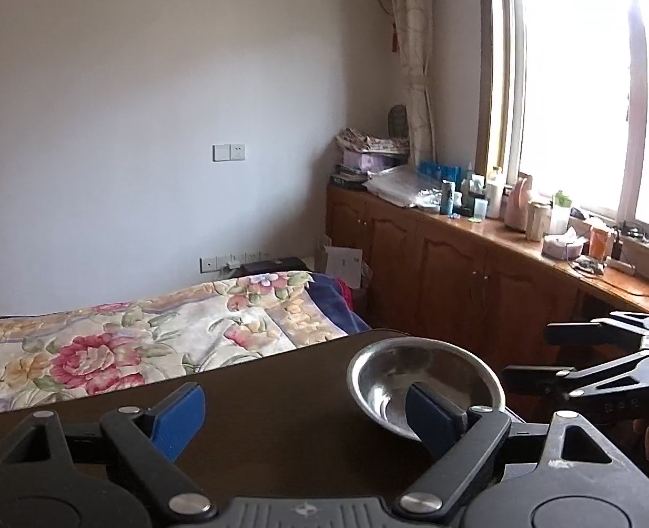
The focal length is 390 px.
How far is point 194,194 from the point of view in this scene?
1888 millimetres

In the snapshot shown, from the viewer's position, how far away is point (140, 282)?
1.888 meters

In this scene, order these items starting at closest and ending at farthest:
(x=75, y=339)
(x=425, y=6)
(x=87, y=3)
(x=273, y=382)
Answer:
(x=273, y=382) → (x=75, y=339) → (x=87, y=3) → (x=425, y=6)

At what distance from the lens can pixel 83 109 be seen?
4.850ft

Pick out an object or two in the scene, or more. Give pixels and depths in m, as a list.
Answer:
- dark wooden table (278, 397): 0.324 m
- floral cover (104, 344): 0.959 m
- steel bowl (444, 370): 0.336 m

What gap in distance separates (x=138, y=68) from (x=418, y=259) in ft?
5.161

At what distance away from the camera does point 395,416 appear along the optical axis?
307mm

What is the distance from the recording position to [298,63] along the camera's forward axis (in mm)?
1908

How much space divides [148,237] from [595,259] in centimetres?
196.0

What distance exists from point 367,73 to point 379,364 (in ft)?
7.087

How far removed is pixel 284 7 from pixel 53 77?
121.2 centimetres

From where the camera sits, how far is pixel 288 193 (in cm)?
213.7

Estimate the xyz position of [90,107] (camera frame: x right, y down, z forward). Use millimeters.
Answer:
(-1075, -761, 1491)

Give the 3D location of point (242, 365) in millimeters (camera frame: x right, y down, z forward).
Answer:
(-78, 96, 360)

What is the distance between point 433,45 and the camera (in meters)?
1.807

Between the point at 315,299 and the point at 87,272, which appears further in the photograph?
the point at 87,272

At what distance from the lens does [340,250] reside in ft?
6.811
